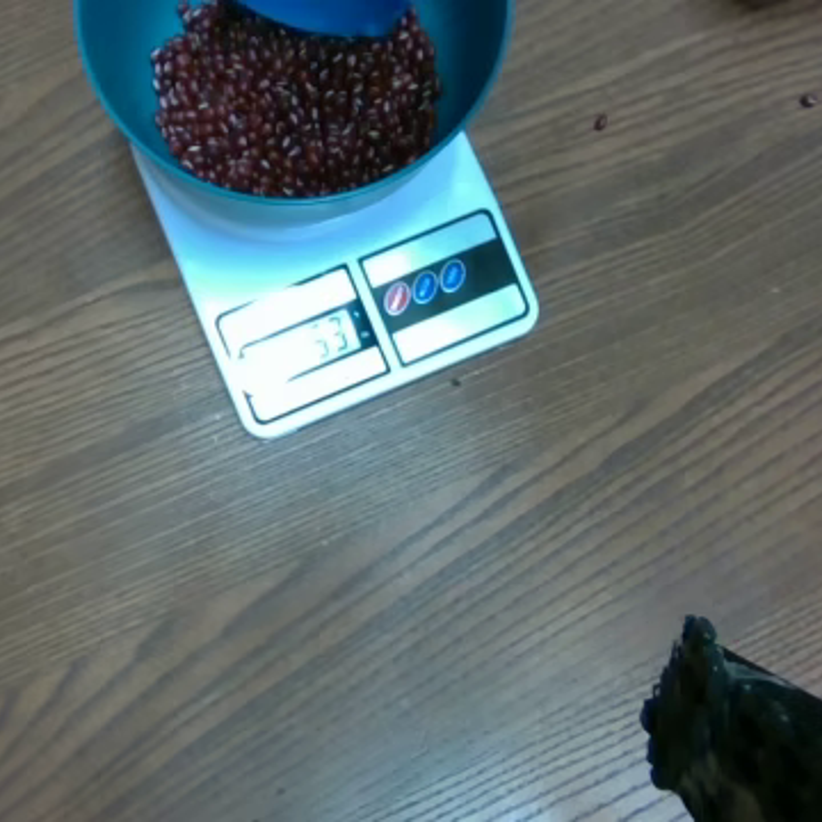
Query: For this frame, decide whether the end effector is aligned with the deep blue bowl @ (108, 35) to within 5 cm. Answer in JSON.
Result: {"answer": false}
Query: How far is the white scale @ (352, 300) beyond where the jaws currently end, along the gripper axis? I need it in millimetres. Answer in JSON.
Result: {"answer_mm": 270}
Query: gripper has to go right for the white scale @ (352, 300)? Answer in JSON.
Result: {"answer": true}
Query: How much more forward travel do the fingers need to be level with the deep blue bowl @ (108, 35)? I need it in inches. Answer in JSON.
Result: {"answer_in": 10.3}
